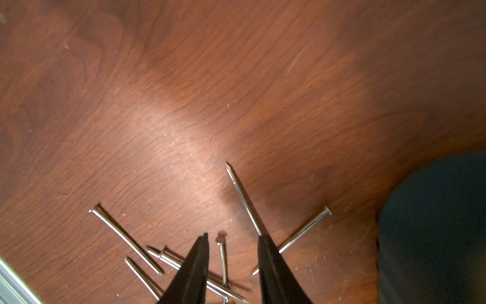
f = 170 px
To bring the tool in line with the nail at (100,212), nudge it left.
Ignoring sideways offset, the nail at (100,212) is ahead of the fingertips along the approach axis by 3.3cm.
